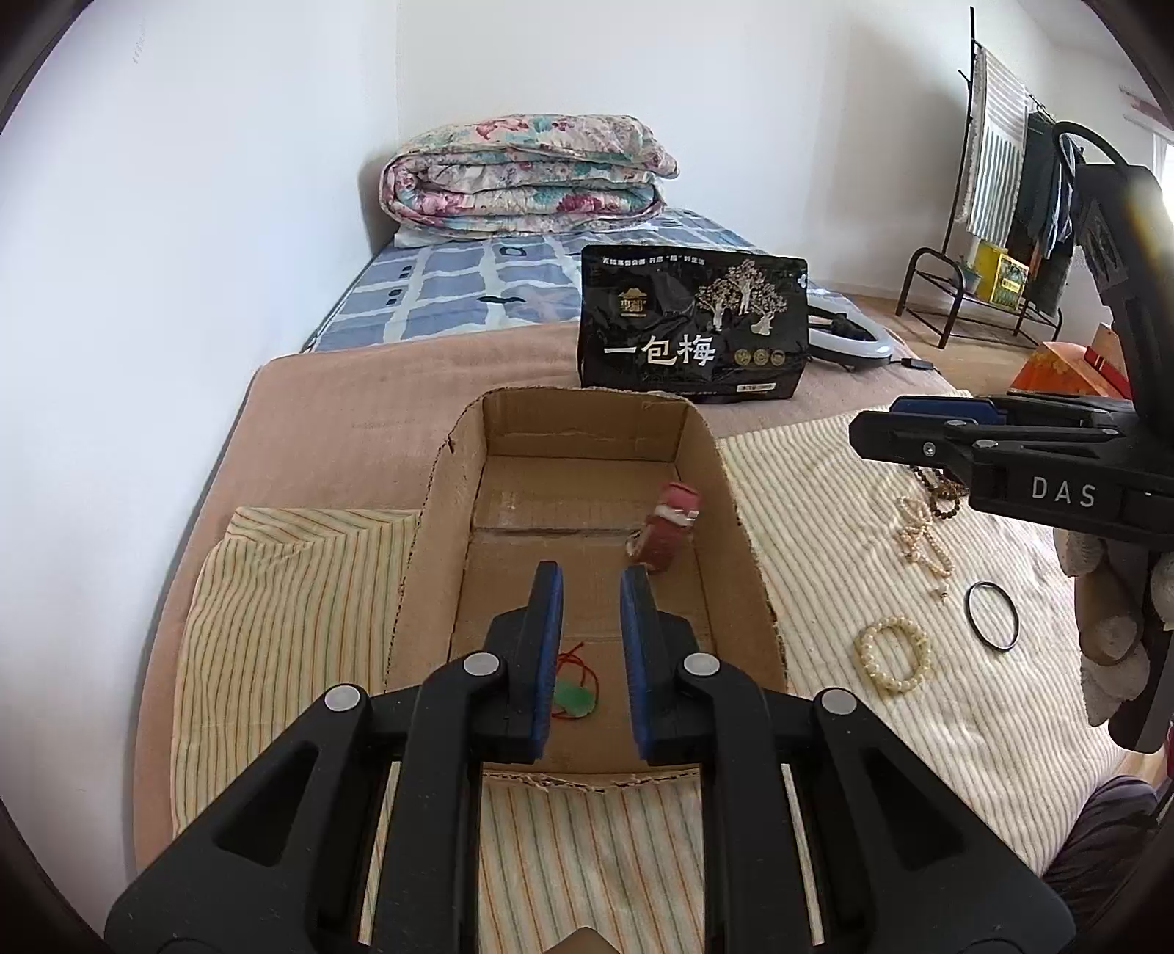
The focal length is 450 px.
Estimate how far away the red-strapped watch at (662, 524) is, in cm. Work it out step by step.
Actual size ≈ 2.6 cm
Edge pixels: (647, 515), (685, 539)
Size in the image = √((685 − 647)² + (539 − 515)²) = 45 px
Depth = focal length × actual size / size in the image = 450 × 2.6 / 45 = 26.0 cm
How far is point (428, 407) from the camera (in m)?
0.424
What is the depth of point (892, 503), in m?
0.338
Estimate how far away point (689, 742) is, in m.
0.064
